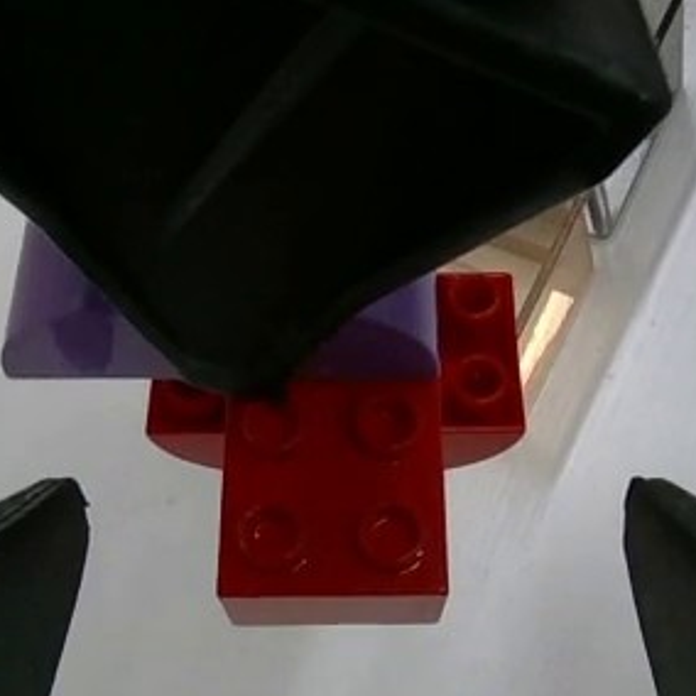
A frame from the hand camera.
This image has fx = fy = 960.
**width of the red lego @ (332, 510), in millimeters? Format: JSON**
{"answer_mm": 30}

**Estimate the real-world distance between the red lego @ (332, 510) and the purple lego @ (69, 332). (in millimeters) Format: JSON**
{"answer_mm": 43}

